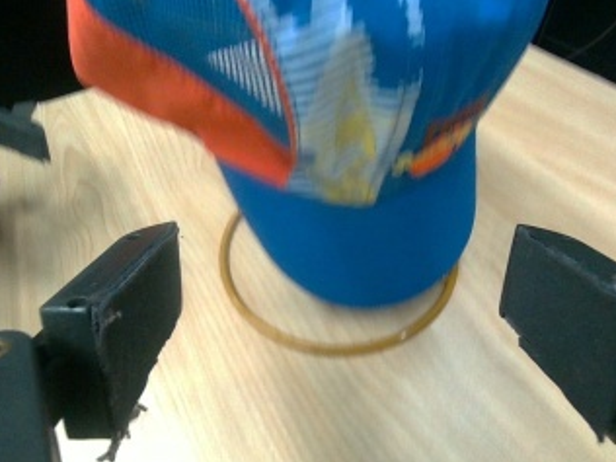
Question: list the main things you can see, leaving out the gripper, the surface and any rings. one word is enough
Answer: cap

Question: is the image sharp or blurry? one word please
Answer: blurry

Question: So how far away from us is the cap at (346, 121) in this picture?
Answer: 13.9 centimeters or so.

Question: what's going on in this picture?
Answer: a blue and red cap with a colourful print is between two black gripper fingers, above a pale wood-look surface with a thin brown ring on it.

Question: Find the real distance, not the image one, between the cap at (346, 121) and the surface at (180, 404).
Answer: Roughly 17.6 centimeters in a straight line.

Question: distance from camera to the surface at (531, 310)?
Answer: Roughly 8.8 centimeters from the viewpoint.

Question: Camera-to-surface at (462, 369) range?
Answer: It's about 23.3 centimeters away.

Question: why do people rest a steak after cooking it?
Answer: resting helps the meat hold on to its juices when it's cut.

